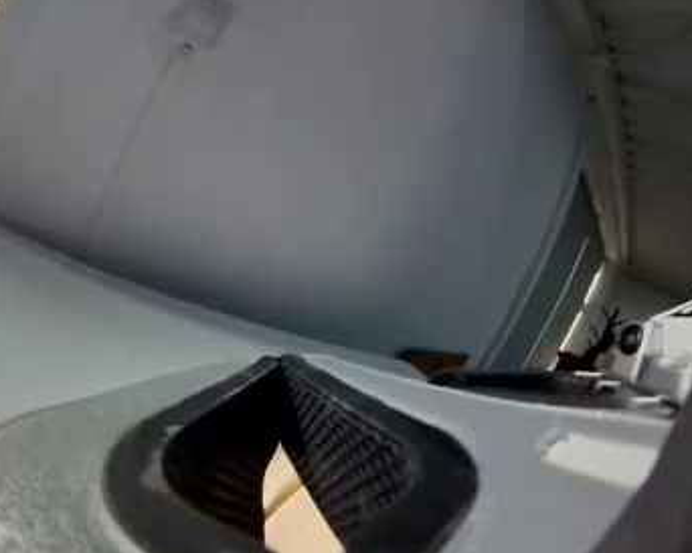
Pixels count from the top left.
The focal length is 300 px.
- Camera distance of the spot at pixel x=466, y=353 (cm)? A rough figure will do. Leave out the unit.
= 161
- Camera distance of the spot at pixel x=385, y=120 (cm)? A rough figure will do. Leave out the unit.
= 73
- Camera distance of the spot at pixel x=349, y=280 (cm)? A rough figure will do. Leave out the unit.
= 89
- Camera distance of the spot at pixel x=215, y=280 (cm)? A rough figure will do. Leave out the unit.
= 65
- Camera distance of the spot at pixel x=436, y=323 (cm)? A rough figure will do. Leave out the unit.
= 128
- Camera distance of the spot at pixel x=217, y=154 (cm)? A rough figure will do. Leave out the unit.
= 54
- What's the camera depth reading for the spot at pixel x=320, y=211 (cm)? A rough figure will do. Leave out the unit.
= 73
- Estimate the distance that separates the spot at pixel x=217, y=154 and the spot at pixel x=215, y=280. Report lengths in cm. A rough figure will do. Leave out the unit.
= 28
